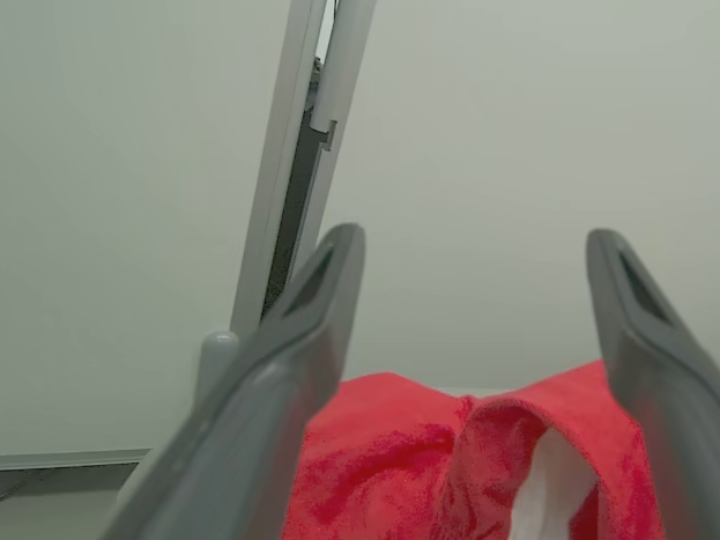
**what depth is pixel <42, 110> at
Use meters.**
Approximately 0.534 m.

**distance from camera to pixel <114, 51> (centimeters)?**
Approximately 52.3 cm.

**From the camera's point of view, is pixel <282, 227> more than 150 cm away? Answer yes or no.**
No.

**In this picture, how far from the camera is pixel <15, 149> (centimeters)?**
Approximately 54.6 cm.

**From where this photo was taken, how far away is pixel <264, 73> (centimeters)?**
Approximately 55.6 cm.

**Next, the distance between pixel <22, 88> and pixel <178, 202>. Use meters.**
Approximately 0.156 m.

